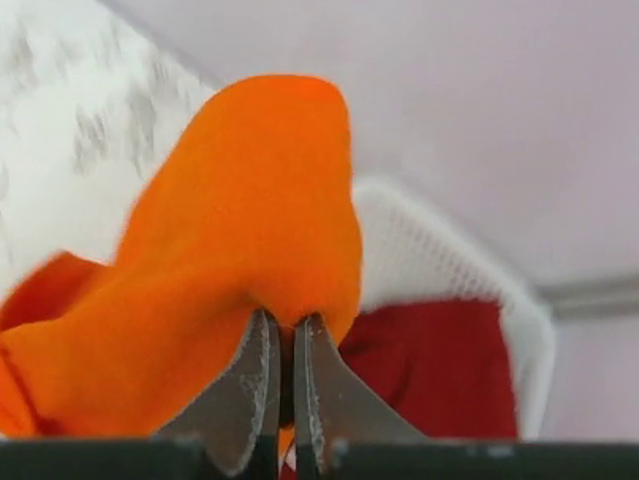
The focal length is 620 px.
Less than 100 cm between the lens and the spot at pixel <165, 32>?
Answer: yep
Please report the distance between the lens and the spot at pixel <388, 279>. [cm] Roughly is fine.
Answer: 59 cm
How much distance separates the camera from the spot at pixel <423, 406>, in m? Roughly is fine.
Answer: 0.53 m
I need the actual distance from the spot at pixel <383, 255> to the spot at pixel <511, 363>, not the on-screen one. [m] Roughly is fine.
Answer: 0.15 m
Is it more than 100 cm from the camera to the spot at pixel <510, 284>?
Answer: nope
